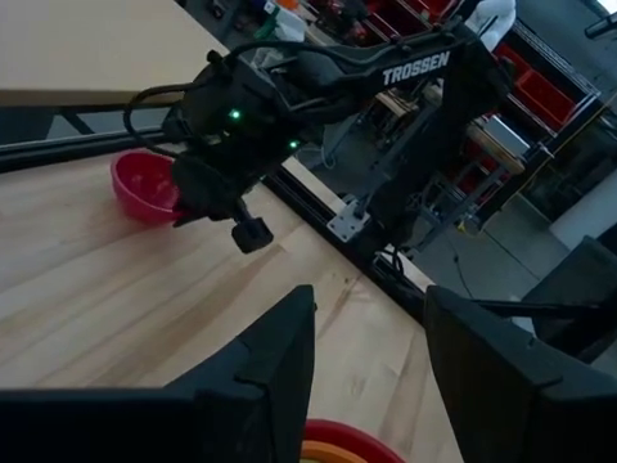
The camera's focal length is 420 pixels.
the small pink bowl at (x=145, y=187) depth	59.4 cm.
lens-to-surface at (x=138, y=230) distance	53.6 cm.
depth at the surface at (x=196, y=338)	47.0 cm.
